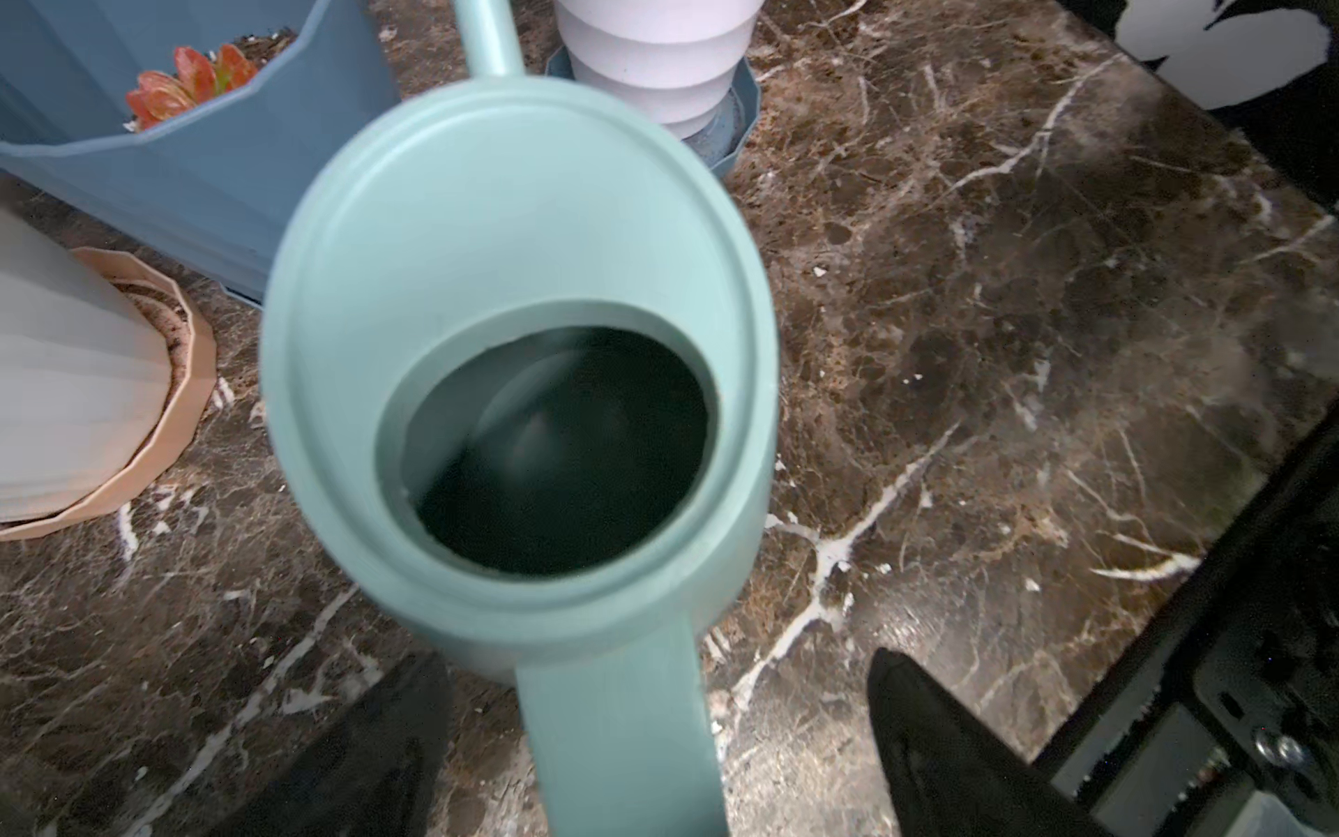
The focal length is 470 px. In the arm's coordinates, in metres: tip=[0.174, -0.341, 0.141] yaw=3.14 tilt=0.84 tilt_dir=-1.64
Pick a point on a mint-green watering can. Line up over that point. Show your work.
Mint-green watering can: at (555, 222)
Where the gripper would land: (658, 671)
Error right in the image ≈ -0.019 m
Error up in the image ≈ 0.069 m
Image right, in the arm's axes = (cos(yaw), sin(yaw)) = (cos(3.14), sin(3.14)) = (-1.000, 0.002)
Image up, in the arm's axes = (-sin(yaw), cos(yaw)) = (-0.002, -1.000)
Move = error right * image right + error up * image up = -0.019 * (-1.000, 0.002) + 0.069 * (-0.002, -1.000) = (0.019, -0.069) m
New position = tip + move = (0.174, -0.341) + (0.019, -0.069) = (0.193, -0.410) m
Distance to move = sqrt(0.019^2 + (-0.069)^2) = 0.072 m
Lined up before the move (within 0.02 m)? 0.072 >= 0.02, so no
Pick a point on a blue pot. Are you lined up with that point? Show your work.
Blue pot: at (197, 184)
Where the gripper would land: (658, 671)
Error right in the image ≈ -0.147 m
Error up in the image ≈ 0.132 m
Image right, in the arm's axes = (cos(yaw), sin(yaw)) = (cos(3.14), sin(3.14)) = (-1.000, 0.002)
Image up, in the arm's axes = (-sin(yaw), cos(yaw)) = (-0.002, -1.000)
Move = error right * image right + error up * image up = -0.147 * (-1.000, 0.002) + 0.132 * (-0.002, -1.000) = (0.147, -0.132) m
New position = tip + move = (0.174, -0.341) + (0.147, -0.132) = (0.321, -0.473) m
Distance to move = sqrt(0.147^2 + (-0.132)^2) = 0.198 m
Lined up (within 0.02 m)? 0.198 >= 0.02, so no
